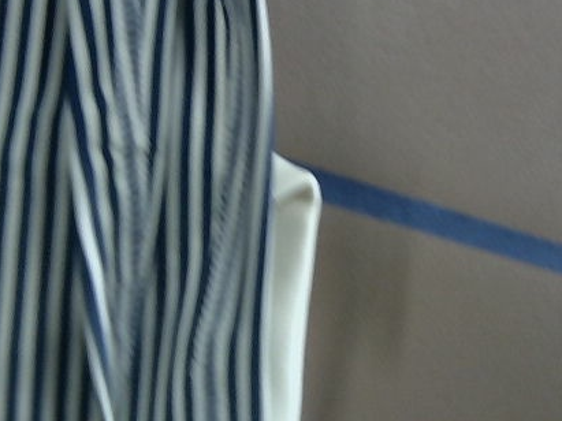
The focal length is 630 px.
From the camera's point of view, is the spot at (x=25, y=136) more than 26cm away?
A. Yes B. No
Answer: B.
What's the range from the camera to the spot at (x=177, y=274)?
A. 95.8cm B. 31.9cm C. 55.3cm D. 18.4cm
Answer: D.
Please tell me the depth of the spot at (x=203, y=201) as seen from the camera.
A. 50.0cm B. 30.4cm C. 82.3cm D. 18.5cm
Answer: D.
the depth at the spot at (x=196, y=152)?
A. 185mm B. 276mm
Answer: A.
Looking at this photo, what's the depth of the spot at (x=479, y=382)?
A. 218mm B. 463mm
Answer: A.
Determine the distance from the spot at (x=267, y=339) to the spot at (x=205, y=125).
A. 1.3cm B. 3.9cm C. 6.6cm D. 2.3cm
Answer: C.
